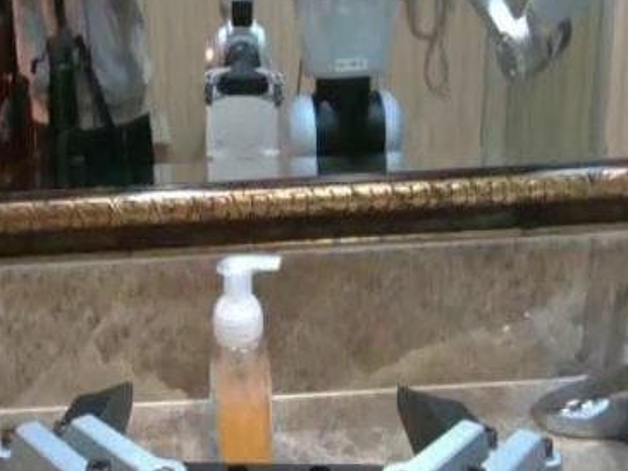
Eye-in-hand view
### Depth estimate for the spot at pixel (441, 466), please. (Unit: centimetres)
roughly 12.1 centimetres

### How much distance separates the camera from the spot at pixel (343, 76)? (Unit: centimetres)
roughly 81.4 centimetres

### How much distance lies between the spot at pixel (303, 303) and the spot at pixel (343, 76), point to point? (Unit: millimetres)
roughly 343 millimetres

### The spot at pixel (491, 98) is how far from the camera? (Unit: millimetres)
roughly 2713 millimetres

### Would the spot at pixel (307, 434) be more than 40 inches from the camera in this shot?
no

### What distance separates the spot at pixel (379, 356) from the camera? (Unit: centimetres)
roughly 58.2 centimetres

